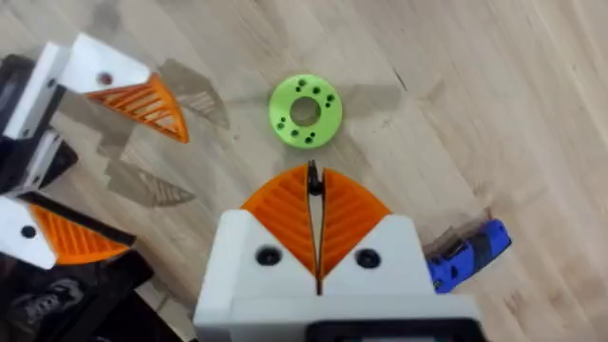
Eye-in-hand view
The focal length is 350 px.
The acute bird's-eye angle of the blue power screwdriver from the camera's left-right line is 32°.
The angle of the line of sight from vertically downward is 14°.
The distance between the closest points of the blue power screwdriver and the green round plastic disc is 209 mm.
